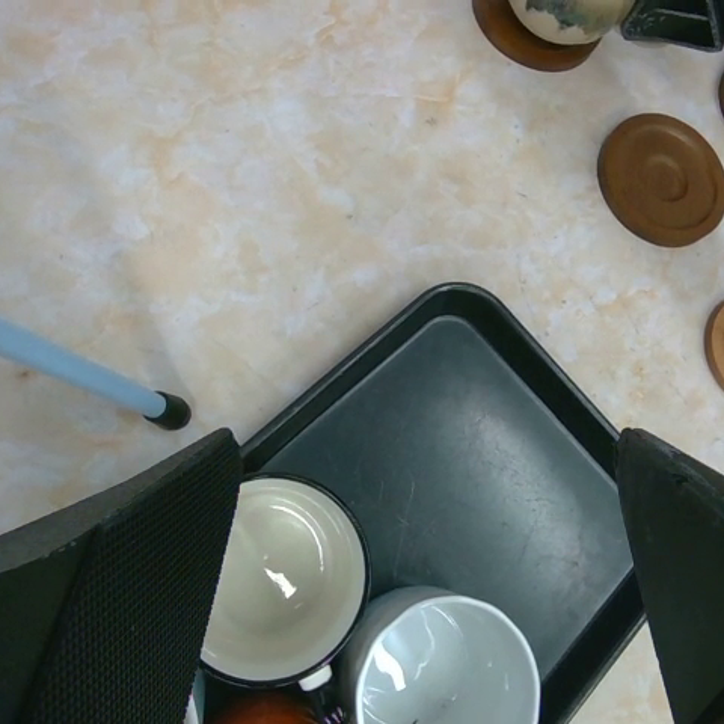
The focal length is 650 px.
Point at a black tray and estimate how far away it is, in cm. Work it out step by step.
Pixel: (445, 430)
Edges: (346, 360), (631, 635)
Apparent span = sqrt((631 - 346)^2 + (635 - 360)^2) = 396 px
True span ≈ 23.9 cm
Distance = focal length * true span / apparent span = 650 * 23.9 / 396 = 39.2 cm
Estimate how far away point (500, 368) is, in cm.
43.6
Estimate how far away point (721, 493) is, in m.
0.10
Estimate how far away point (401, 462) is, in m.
0.40
